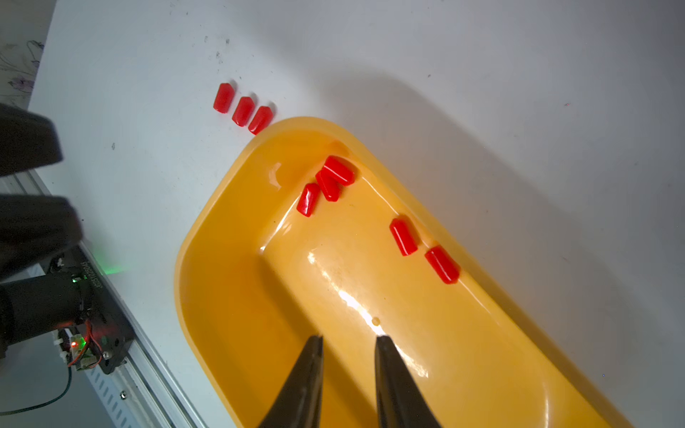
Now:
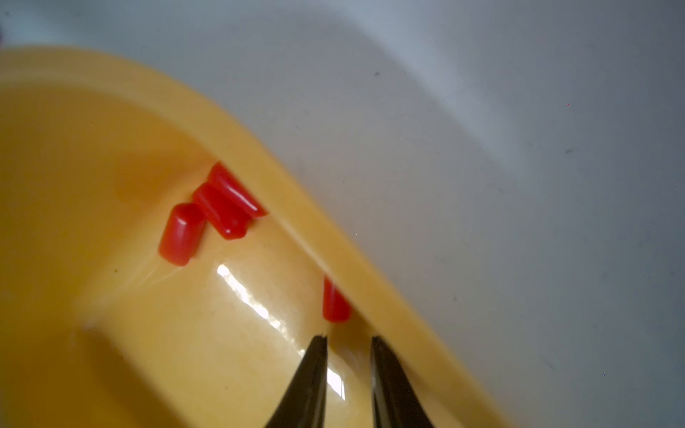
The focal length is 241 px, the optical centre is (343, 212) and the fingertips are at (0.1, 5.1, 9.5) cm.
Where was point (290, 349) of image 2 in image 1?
[364, 267]
